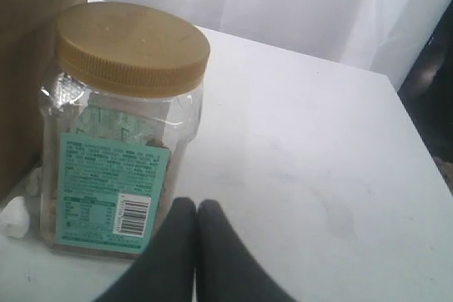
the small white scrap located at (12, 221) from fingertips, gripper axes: left by 5.0 inches; down by 3.8 inches; forward by 5.8 inches
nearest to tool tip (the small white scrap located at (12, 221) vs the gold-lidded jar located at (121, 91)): the gold-lidded jar
